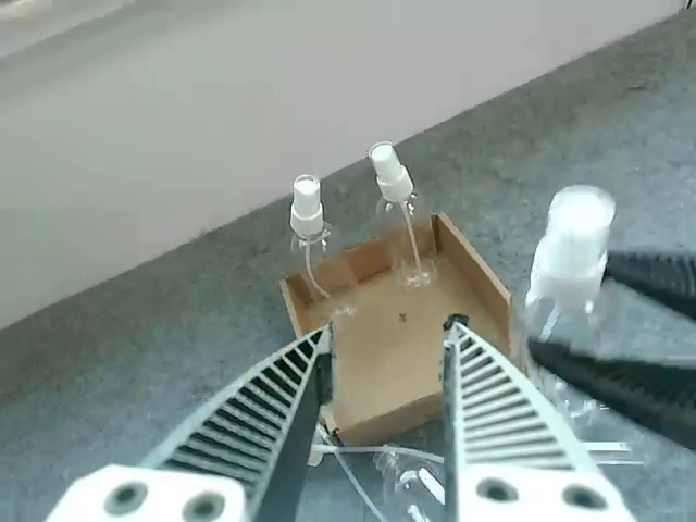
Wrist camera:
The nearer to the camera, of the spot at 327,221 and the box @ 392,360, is the box @ 392,360.
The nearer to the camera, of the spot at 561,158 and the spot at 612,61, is the spot at 561,158.
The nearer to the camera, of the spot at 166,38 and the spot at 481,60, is the spot at 166,38.
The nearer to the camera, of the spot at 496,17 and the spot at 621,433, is the spot at 621,433.
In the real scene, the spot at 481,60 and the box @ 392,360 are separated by 0.37 metres, point to point.
